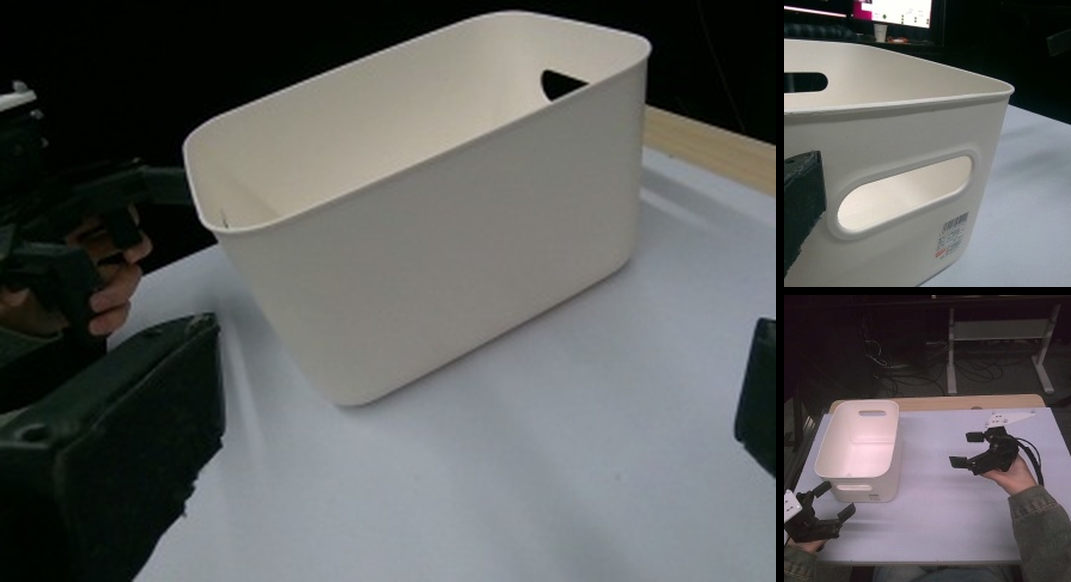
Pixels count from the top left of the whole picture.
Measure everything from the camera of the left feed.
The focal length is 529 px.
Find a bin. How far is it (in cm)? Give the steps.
Pixel: (435, 192)
Edges: (249, 282), (644, 84)
Apparent size = sqrt((644 - 249)^2 + (282 - 84)^2) = 442 px
Physical size: about 22.5 cm
Depth = focal length * physical size / apparent size = 529 * 22.5 / 442 = 26.9 cm
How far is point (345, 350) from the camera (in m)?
0.29
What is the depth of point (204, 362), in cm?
8.2
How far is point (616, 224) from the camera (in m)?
0.33
